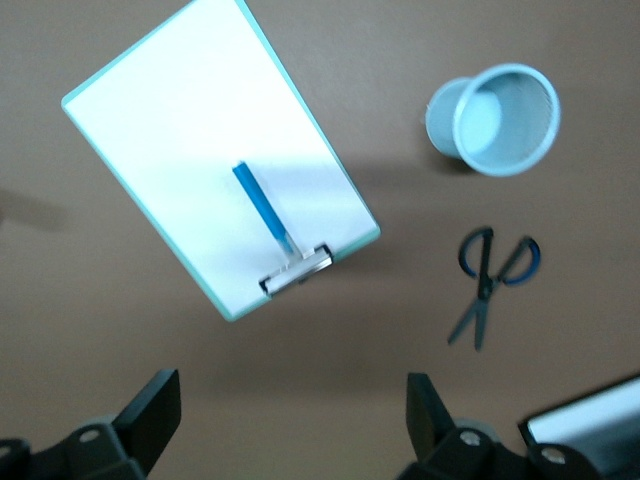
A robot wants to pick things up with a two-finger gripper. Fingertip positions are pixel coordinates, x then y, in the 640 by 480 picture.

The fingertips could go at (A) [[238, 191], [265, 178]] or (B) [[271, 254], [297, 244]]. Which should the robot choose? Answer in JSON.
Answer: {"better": "A", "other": "off_balance"}

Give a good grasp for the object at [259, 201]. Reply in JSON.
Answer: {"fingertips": [[251, 215], [280, 200]]}

